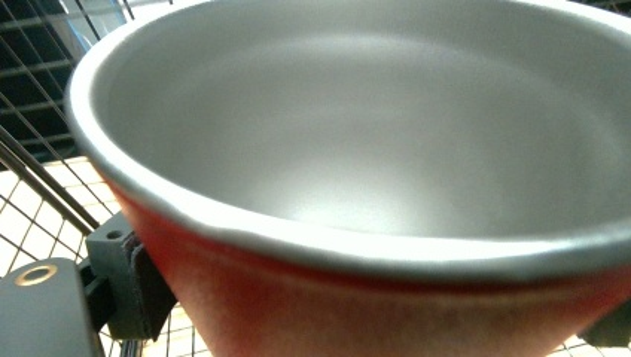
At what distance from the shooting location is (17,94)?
93.0cm
